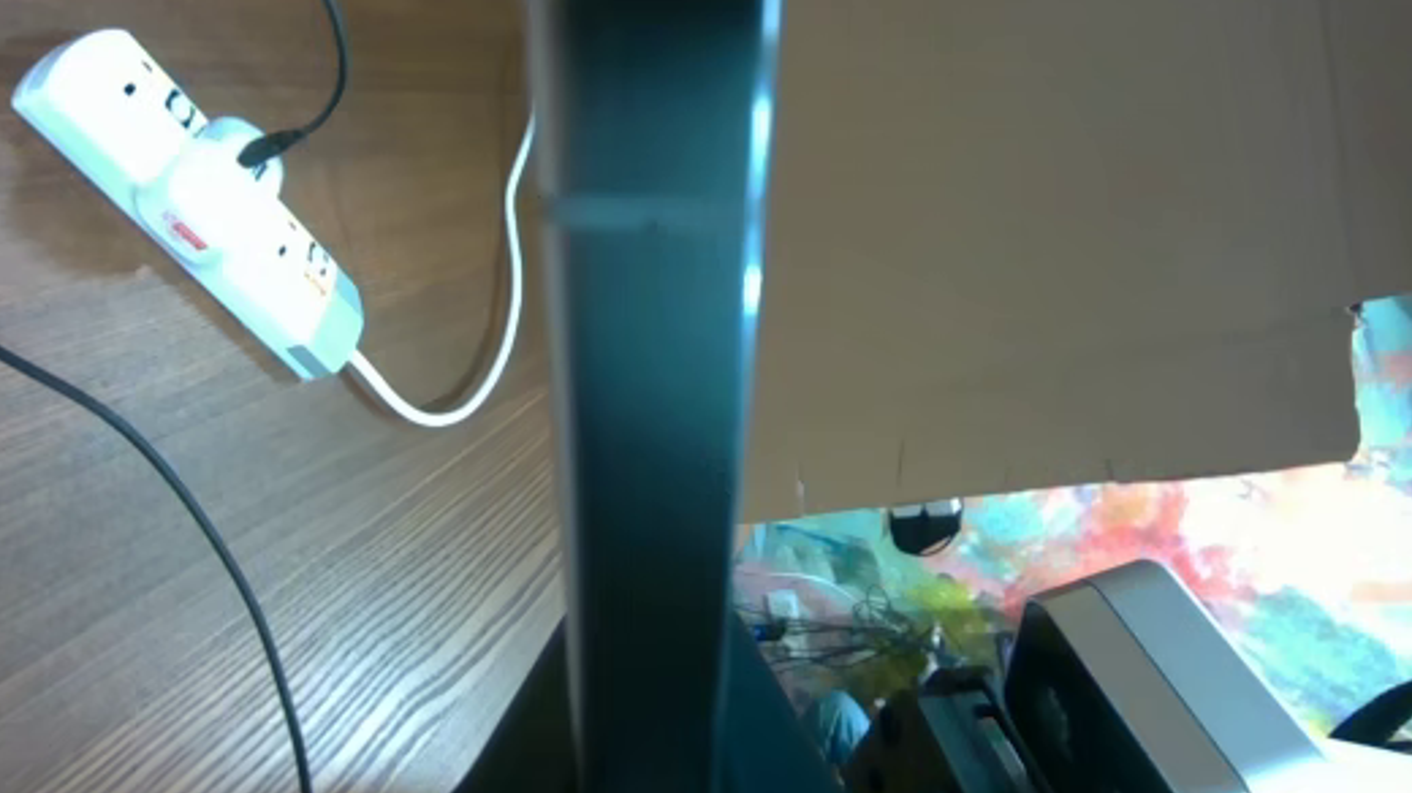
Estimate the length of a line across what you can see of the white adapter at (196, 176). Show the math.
Actual span ≈ 20.4 cm
Endpoints: (61, 50), (361, 330)
Span in the image = √((361 − 61)² + (330 − 50)²) = 410 px
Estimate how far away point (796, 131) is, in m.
0.902
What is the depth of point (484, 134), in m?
0.733
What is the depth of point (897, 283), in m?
0.909
